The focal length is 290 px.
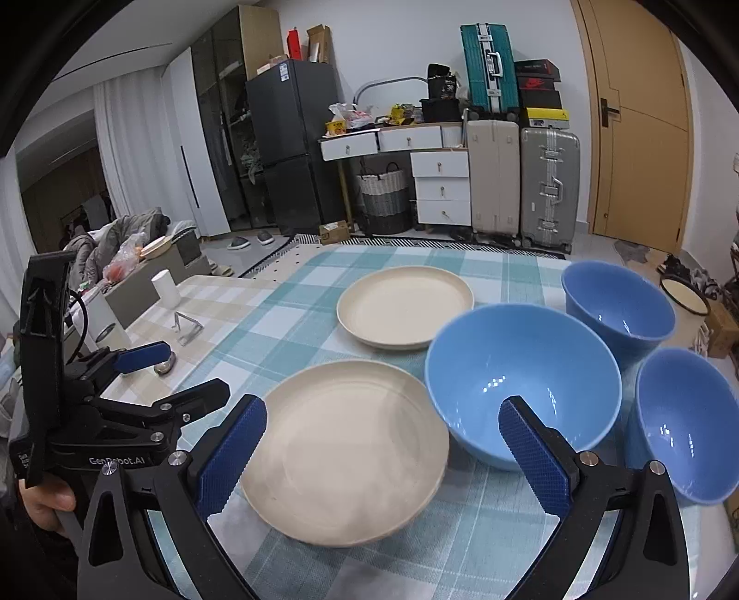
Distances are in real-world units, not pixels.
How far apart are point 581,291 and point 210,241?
12.440 ft

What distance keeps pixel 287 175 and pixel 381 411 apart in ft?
7.757

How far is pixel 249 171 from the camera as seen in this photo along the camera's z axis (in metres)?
2.327

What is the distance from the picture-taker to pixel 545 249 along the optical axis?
166.2cm

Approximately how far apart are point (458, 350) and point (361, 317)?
0.217 meters

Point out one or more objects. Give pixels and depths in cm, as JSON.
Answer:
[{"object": "large blue bowl", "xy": [522, 383], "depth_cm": 29.6}]

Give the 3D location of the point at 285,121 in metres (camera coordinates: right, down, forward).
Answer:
(-0.773, -1.572, 1.765)

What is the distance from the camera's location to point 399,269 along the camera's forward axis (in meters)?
0.540

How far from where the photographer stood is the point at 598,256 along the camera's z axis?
1.549m

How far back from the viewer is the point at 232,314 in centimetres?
72.3

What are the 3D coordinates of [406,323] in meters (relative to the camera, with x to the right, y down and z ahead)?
(0.037, 0.008, 0.444)

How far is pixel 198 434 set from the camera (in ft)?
1.012

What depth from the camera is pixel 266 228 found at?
2725mm

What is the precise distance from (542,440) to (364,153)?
82.32 inches

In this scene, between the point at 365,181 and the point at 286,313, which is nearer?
the point at 286,313

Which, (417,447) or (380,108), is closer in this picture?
(417,447)

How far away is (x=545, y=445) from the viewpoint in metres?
0.073

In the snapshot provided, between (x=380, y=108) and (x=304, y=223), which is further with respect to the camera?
(x=304, y=223)
